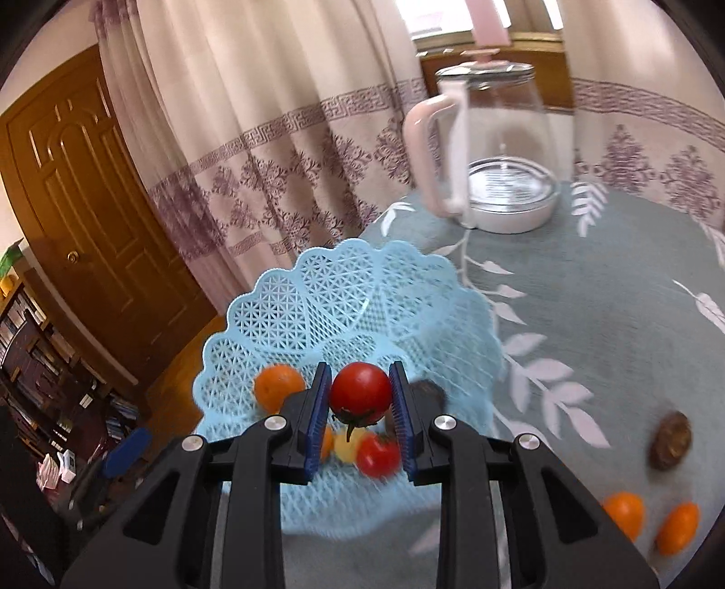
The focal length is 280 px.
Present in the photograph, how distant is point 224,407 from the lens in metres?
0.188

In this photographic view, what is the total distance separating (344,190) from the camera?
65.2 cm

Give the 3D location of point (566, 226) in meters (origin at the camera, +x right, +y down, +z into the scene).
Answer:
(0.244, -0.085, 0.257)

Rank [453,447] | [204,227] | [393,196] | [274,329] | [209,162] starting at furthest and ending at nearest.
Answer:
1. [204,227]
2. [209,162]
3. [393,196]
4. [274,329]
5. [453,447]

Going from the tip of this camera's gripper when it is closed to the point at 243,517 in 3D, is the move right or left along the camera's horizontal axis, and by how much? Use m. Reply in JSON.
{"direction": "left", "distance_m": 0.025}

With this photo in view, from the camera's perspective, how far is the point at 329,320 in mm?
250

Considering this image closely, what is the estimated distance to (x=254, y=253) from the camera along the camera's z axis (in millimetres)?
1145

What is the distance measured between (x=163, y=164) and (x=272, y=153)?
31.24 inches

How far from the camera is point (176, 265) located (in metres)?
1.422

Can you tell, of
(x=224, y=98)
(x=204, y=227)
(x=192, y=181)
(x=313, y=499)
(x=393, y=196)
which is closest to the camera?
(x=313, y=499)

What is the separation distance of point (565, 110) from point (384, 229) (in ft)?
1.264

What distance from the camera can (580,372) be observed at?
0.153 m

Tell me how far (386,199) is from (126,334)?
167.9 centimetres

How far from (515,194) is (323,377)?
302mm

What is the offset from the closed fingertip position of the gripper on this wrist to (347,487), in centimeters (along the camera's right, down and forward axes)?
(-0.9, 8.3, 1.8)

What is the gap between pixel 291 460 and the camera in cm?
6.4

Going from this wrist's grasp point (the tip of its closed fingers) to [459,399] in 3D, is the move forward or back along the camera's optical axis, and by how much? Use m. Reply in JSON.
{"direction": "forward", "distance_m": 0.024}

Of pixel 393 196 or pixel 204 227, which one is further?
pixel 204 227

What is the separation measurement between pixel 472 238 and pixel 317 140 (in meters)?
0.452

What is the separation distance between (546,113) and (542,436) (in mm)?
488

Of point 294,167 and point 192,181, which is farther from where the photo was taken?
point 192,181

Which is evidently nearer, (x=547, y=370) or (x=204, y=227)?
(x=547, y=370)

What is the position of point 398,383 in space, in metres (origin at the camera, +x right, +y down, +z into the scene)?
(0.014, 0.032, 0.102)

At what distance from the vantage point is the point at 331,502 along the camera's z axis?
5.52 inches

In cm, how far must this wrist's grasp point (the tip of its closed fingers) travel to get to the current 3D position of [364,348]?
9.8

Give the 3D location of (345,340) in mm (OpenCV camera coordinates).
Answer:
(-13, 36, 238)

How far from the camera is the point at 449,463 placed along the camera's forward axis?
6.2 centimetres
